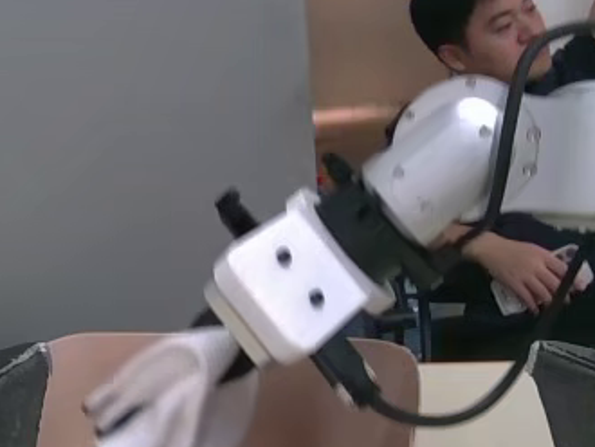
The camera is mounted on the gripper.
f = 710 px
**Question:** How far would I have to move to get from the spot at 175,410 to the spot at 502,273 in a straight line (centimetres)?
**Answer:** 87.7

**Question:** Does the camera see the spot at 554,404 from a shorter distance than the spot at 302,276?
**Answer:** yes

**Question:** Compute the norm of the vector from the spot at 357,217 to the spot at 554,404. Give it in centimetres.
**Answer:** 21.4

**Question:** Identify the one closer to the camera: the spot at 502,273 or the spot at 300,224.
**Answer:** spot at 300,224

